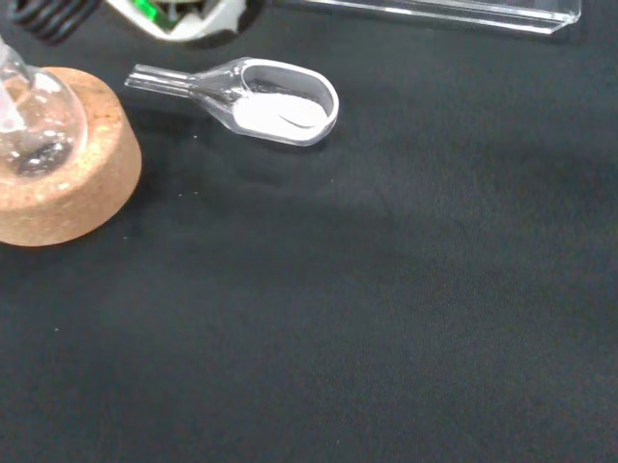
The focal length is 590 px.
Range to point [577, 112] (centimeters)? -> 29 centimetres
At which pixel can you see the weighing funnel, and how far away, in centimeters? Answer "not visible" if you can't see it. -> [275, 99], 28 centimetres
